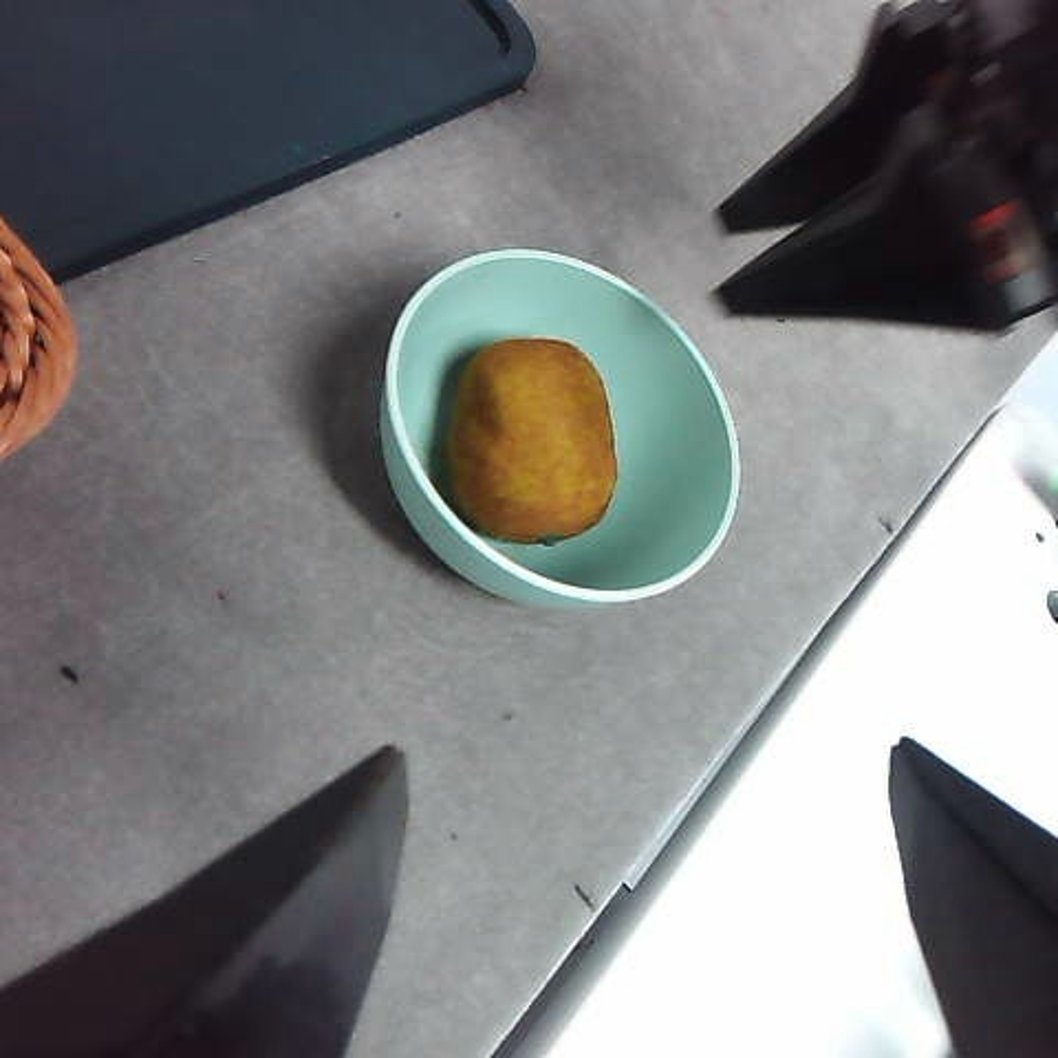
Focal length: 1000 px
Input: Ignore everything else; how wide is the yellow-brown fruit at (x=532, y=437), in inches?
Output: 2.1 inches, roughly.
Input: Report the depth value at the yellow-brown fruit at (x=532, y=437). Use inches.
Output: Roughly 12.3 inches.
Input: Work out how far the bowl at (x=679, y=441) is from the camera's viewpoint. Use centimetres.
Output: Estimated at 35.9 centimetres.
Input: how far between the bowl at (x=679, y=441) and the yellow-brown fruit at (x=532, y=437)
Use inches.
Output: 2.7 inches
